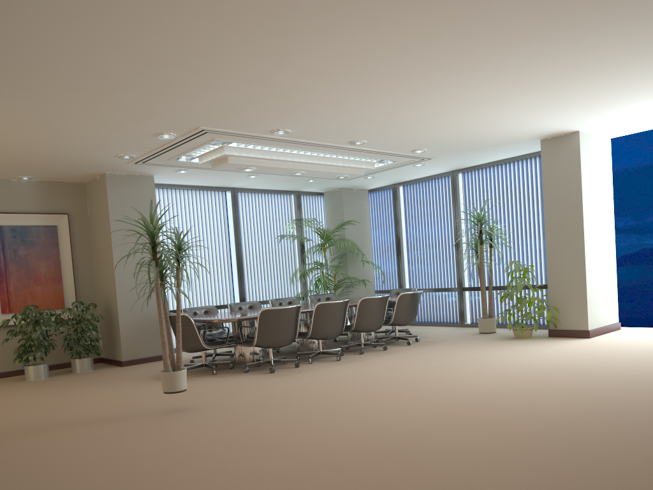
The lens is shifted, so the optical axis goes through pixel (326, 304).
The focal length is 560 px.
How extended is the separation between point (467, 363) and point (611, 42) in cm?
374

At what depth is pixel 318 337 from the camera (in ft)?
25.7

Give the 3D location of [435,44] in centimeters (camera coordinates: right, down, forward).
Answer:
(89, -214, 461)

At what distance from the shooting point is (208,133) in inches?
268

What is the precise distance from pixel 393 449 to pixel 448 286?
26.0 feet

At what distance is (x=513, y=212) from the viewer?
10167 millimetres

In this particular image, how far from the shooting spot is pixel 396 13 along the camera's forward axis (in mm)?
3998

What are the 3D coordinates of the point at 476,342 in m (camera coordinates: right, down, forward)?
(2.33, 0.59, 8.71)

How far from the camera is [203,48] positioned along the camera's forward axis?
14.3 ft

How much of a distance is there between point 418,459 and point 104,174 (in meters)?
7.22

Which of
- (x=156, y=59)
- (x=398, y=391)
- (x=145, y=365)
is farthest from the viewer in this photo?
(x=145, y=365)

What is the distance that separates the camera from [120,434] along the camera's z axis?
476cm

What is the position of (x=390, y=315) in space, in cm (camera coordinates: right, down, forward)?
(113, 19, 990)

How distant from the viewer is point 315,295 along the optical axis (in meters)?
10.6

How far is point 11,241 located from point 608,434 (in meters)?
8.52

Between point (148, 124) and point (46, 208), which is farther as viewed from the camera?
point (46, 208)

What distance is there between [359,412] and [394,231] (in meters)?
7.92

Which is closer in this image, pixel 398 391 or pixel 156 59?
pixel 156 59

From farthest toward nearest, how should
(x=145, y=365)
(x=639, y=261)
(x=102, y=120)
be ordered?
(x=639, y=261) → (x=145, y=365) → (x=102, y=120)

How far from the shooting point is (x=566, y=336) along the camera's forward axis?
8.58 metres

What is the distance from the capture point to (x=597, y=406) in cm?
456

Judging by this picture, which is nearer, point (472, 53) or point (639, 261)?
point (472, 53)

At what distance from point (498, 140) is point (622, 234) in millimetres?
26671
